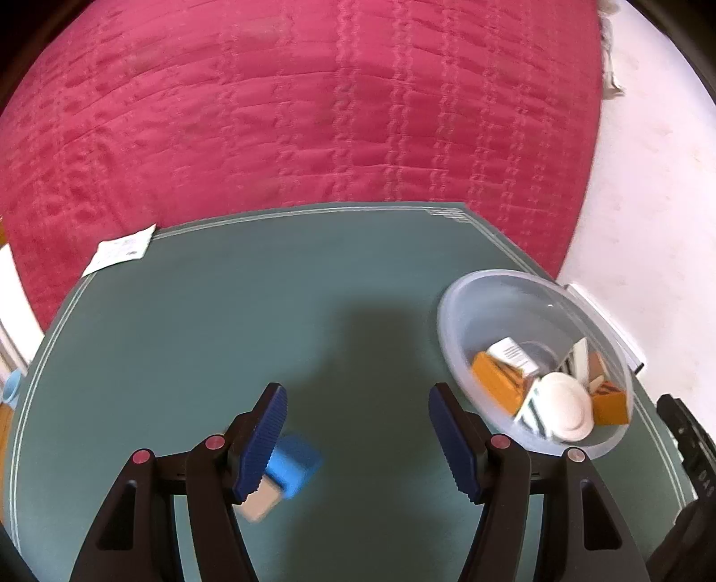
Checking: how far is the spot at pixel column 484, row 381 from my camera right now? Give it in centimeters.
I'd say 19 cm.

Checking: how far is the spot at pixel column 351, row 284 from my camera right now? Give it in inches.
The depth is 12 in.

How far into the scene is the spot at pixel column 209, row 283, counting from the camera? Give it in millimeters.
Roughly 293 mm.

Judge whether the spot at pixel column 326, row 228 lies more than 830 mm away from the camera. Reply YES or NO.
NO

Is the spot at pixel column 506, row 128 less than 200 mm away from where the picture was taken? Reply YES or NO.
NO

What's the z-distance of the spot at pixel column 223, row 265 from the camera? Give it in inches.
Estimated at 13 in.

